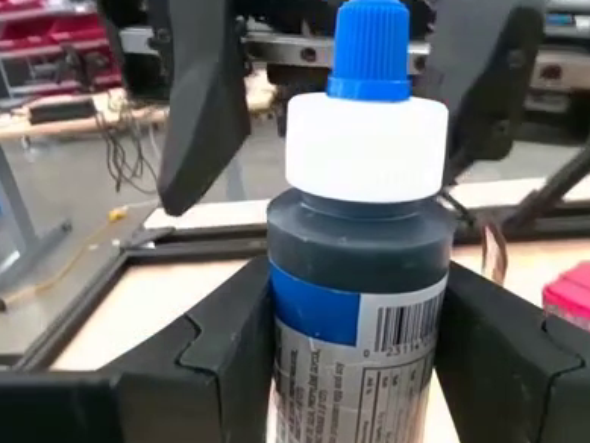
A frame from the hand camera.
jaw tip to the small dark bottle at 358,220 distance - 30 mm
